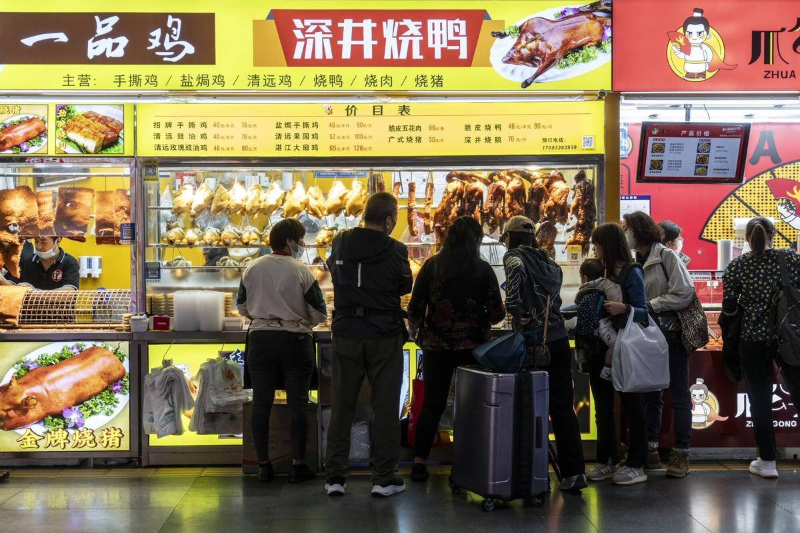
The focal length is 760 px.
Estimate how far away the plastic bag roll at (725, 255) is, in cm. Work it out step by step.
Opposite edges: (723, 239), (723, 271)
Physical size ≈ 28.0 cm
Apparent size = 271 − 239 = 32 px
Depth = focal length × physical size ÷ apparent size = 760 × 28.0 ÷ 32 = 665.0 cm
